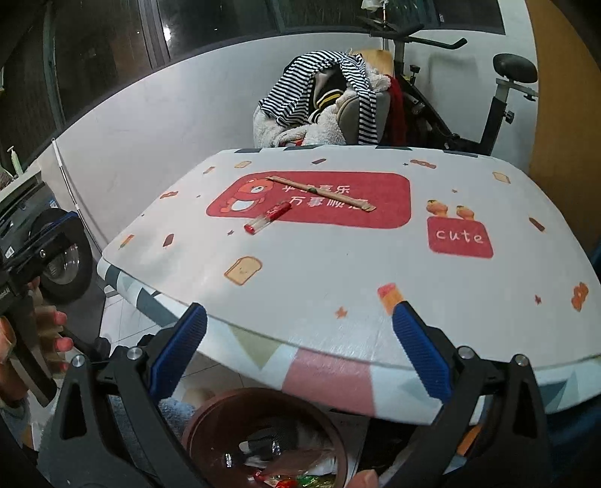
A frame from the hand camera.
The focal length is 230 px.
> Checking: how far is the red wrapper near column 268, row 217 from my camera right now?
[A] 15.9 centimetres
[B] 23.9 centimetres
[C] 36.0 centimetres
C
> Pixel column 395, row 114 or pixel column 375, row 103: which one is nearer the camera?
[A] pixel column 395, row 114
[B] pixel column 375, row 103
B
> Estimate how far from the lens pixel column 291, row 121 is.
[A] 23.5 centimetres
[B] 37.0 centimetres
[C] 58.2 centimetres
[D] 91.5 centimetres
D
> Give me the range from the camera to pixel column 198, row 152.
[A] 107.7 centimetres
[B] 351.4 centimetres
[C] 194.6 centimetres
A
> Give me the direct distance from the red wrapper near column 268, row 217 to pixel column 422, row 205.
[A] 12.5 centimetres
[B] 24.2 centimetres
B
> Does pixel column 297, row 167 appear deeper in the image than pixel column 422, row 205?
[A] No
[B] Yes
B
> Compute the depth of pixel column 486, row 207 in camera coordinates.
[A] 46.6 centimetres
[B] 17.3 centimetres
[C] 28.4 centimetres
C
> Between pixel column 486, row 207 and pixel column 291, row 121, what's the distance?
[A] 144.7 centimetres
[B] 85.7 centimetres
B
